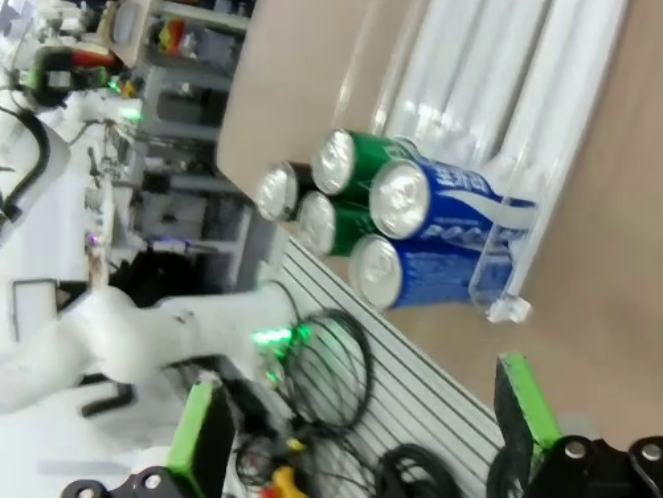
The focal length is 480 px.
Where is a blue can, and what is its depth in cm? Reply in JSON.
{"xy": [424, 200], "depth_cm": 29.6}
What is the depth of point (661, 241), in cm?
31.8
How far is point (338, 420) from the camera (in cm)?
82.1
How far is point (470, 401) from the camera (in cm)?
61.9
